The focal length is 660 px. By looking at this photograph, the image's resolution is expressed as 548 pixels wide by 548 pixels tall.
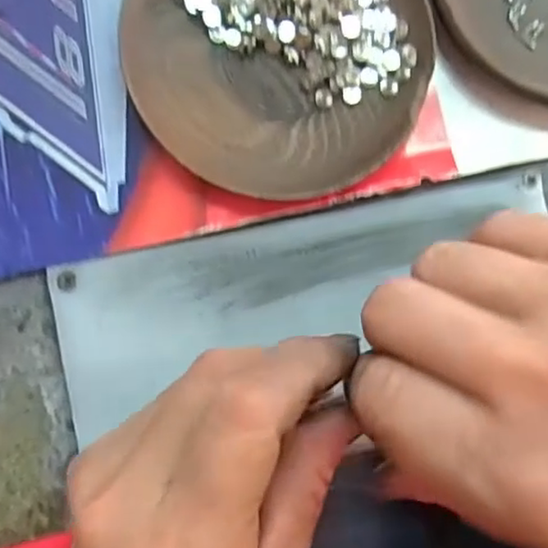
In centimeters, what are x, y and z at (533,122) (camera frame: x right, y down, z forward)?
(10.6, -6.2, 25.9)

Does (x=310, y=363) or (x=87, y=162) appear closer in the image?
(x=310, y=363)

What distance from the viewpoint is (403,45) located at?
25.4cm

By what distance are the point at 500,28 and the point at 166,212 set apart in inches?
6.01

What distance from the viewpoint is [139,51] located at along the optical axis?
0.256 metres

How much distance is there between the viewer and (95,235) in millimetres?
264

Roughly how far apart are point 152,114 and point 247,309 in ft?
0.267

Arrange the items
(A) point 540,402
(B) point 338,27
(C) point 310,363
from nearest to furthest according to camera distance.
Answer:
1. (A) point 540,402
2. (C) point 310,363
3. (B) point 338,27

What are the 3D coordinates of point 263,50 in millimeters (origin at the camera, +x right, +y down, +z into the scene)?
(-3, -89, 264)

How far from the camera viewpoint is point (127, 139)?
0.876 ft

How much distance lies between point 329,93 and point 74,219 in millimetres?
111

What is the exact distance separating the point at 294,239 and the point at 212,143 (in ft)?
0.156

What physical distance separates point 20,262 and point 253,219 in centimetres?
9.0

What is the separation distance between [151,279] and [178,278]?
10mm

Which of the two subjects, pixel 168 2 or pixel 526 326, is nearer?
pixel 526 326

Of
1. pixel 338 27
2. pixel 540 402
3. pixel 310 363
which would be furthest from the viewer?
pixel 338 27

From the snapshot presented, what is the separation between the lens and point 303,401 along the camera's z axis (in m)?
0.163

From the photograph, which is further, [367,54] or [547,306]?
[367,54]

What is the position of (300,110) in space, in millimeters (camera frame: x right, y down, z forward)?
(11, -65, 262)

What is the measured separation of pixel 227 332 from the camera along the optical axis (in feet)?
0.831

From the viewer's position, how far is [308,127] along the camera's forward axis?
261 millimetres

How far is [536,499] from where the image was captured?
0.125 metres

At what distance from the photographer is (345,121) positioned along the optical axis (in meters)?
0.259
